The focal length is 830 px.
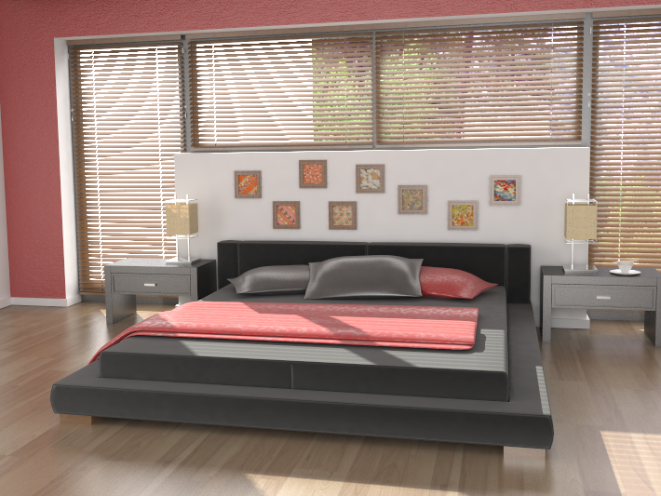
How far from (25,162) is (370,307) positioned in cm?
335

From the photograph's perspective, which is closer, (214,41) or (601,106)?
(601,106)

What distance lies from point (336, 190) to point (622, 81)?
2.05 meters

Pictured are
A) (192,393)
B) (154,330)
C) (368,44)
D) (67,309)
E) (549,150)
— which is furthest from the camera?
(67,309)

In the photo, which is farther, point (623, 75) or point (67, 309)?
point (67, 309)

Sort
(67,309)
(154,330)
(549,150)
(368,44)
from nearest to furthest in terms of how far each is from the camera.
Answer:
(154,330) < (549,150) < (368,44) < (67,309)

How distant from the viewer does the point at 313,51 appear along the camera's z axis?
19.7 ft

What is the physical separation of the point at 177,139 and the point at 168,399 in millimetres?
3156

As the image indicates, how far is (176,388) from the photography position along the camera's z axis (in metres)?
3.64

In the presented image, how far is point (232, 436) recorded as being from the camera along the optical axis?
3.57 metres

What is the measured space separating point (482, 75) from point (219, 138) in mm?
2012

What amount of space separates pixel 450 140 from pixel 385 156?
0.51 m

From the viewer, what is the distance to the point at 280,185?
591cm

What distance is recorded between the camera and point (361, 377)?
357cm

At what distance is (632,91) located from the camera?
18.4ft

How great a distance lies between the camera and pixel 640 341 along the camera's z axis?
5235 millimetres

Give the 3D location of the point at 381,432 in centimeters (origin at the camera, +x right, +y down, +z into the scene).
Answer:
(21, 76, 342)

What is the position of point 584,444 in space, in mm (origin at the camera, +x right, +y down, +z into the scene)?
(1046, 811, 3494)

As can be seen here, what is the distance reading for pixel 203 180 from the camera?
602 centimetres

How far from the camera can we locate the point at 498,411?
3326 mm

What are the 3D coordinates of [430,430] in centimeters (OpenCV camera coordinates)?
(40, 74, 338)

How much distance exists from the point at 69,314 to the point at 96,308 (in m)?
0.26

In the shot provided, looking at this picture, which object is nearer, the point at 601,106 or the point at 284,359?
the point at 284,359
